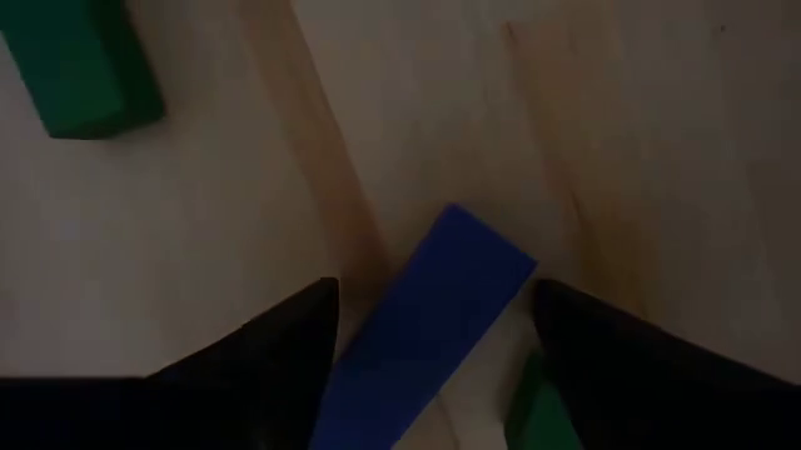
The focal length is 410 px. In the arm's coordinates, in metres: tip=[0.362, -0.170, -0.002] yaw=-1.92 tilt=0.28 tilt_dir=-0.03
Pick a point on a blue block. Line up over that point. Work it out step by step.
Blue block: pixel (419, 331)
Spot straight below the gripper: (440, 299)
Gap right in the image ~ -0.005 m
Gap up in the image ~ -0.004 m
Image right, in the arm's axes = (cos(yaw), sin(yaw)) = (cos(-1.92), sin(-1.92)) = (-0.342, -0.940)
Image up, in the arm's axes = (-sin(yaw), cos(yaw)) = (0.940, -0.342)
Move = gap right * image right + gap up * image up = -0.005 * (-0.342, -0.940) + (-0.004) * (0.940, -0.342) = (-0.002, 0.006) m
Target = tip + move = (0.362, -0.170) + (-0.002, 0.006) = (0.360, -0.164) m
Length of the move = sqrt((-0.002)**2 + 0.006**2) = 0.006 m
Lined up to begin with (within 0.02 m)? 0.006 < 0.02, so yes
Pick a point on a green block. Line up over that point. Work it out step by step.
Green block: pixel (81, 75)
Spot straight below the gripper: (440, 299)
Gap right in the image ~ -0.085 m
Gap up in the image ~ 0.057 m
Image right, in the arm's axes = (cos(yaw), sin(yaw)) = (cos(-1.92), sin(-1.92)) = (-0.342, -0.940)
Image up, in the arm's axes = (-sin(yaw), cos(yaw)) = (0.940, -0.342)
Move = gap right * image right + gap up * image up = -0.085 * (-0.342, -0.940) + 0.057 * (0.940, -0.342) = (0.083, 0.060) m
Target = tip + move = (0.362, -0.170) + (0.083, 0.060) = (0.445, -0.110) m
Length of the move = sqrt(0.083**2 + 0.060**2) = 0.102 m
Lined up to begin with (within 0.02 m)? 0.102 >= 0.02, so no
